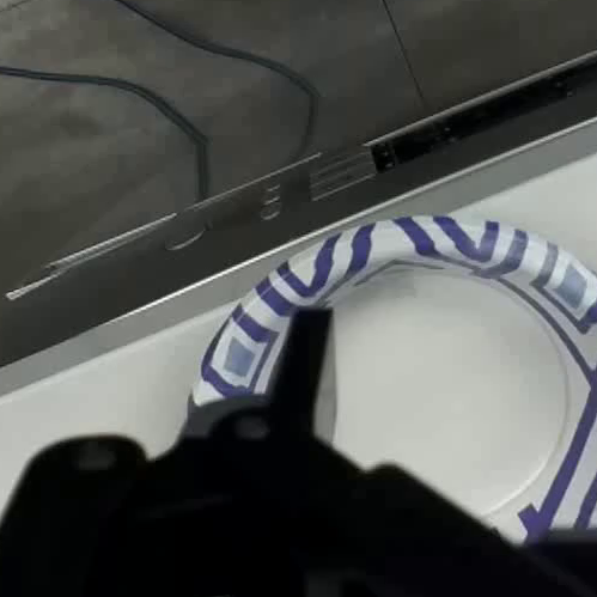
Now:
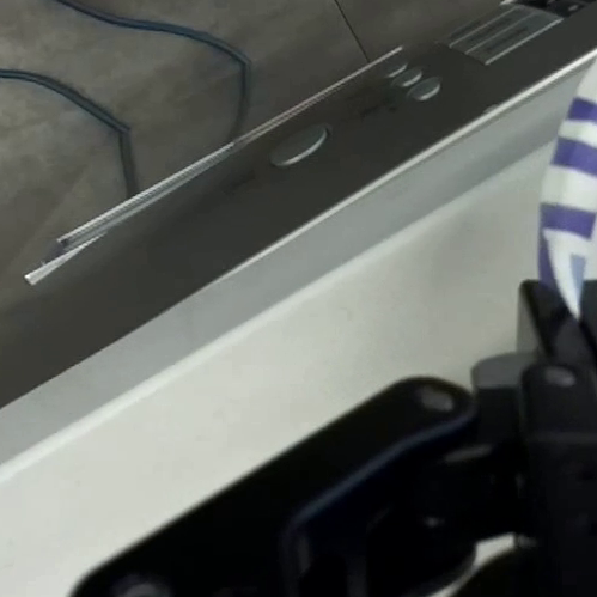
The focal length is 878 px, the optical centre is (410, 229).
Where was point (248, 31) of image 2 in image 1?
[320, 68]
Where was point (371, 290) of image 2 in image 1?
[150, 360]
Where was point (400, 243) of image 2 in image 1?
[170, 333]
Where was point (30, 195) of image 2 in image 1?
[118, 187]
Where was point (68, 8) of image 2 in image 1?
[169, 33]
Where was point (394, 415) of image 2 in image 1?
on the gripper
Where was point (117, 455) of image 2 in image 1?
out of view
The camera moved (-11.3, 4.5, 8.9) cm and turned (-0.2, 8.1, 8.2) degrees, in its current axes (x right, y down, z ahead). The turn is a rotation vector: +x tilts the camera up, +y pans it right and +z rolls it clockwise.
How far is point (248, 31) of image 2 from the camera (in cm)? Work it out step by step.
Match in image 1: (320, 68)
Lens distortion: small
Without the rotation = (320, 68) rotated by (0.2, -8.1, -8.2) degrees = (169, 84)
Parallax in x = 169 - 248 = -79 px
Pixels from centre = 169 - 410 = -241 px
Depth = (focal length · move right - pixels from centre · move ahead) / parallax = (878 · (-11.3) - (-241) · 8.9) / (-79) = (-9921.4 - (-2144.9)) / (-79) = -7776.5 / (-79) = 98.4 cm
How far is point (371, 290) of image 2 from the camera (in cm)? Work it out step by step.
Match in image 1: (150, 360)
Lens distortion: small
Without the rotation = (150, 360) rotated by (0.2, -8.1, -8.2) degrees = (32, 410)
Parallax in x = 32 - 371 = -339 px
Pixels from centre = 32 - 410 = -378 px
Depth = (focal length · move right - pixels from centre · move ahead) / parallax = (878 · (-11.3) - (-378) · 8.9) / (-339) = (-9921.4 - (-3364.2)) / (-339) = -6557.2 / (-339) = 19.3 cm
